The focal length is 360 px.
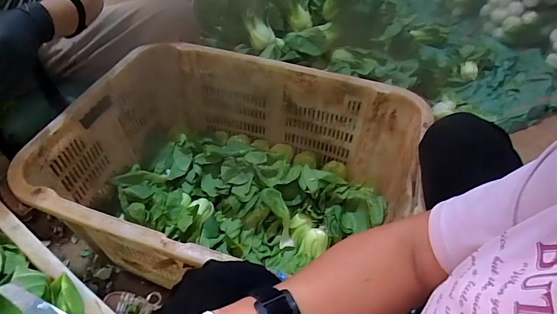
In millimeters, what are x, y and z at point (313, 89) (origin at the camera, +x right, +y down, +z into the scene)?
(77, -152, 796)

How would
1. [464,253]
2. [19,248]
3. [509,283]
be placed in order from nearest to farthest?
1. [509,283]
2. [464,253]
3. [19,248]

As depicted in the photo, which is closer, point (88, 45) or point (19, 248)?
point (19, 248)

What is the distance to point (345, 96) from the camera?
0.782m

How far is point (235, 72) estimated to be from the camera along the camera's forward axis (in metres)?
0.828

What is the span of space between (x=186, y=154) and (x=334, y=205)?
388mm

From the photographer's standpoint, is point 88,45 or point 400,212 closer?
point 400,212

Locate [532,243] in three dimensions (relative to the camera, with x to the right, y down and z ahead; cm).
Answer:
(17.2, 5.8, 24.7)

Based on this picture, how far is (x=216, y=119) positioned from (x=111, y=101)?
0.279 m

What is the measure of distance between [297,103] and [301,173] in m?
0.168

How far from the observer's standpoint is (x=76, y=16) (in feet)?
1.951

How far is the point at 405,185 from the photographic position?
26.93 inches

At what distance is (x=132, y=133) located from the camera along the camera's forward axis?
34.35 inches

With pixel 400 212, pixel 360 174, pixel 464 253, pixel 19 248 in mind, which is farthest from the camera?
pixel 360 174

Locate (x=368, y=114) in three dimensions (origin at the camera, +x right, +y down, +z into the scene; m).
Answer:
(0.200, -0.095, 0.794)

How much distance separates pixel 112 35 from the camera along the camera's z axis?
83.0 centimetres

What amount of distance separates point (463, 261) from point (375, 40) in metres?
0.814

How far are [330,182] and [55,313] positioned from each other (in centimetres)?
61.9

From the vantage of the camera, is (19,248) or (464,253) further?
(19,248)

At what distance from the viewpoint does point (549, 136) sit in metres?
1.135

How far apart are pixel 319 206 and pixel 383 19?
22.45 inches

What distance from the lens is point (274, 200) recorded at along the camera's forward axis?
0.815m

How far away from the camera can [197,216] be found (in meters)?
0.826
